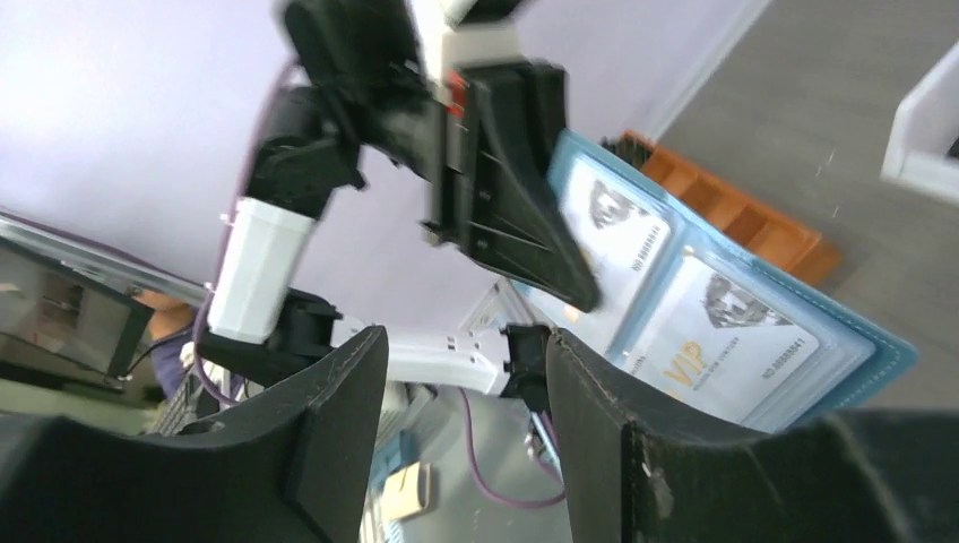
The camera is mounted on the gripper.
Operator: How far is the white credit card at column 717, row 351 from the closed-fingertip point along each camera axis (x right, y down, z forward)? Report x, y, z in millimeters, measured from the fingertips.
Robot: (102, 12, 49)
